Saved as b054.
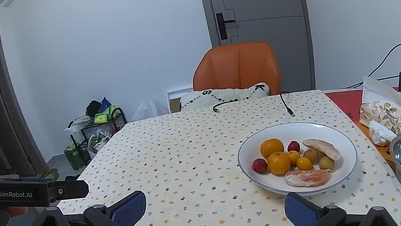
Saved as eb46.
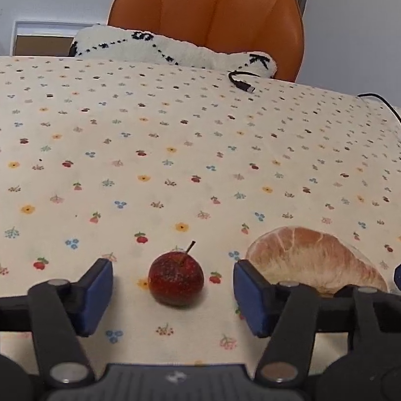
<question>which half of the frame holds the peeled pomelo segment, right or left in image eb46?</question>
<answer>right</answer>
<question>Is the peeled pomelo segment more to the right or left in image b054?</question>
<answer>right</answer>
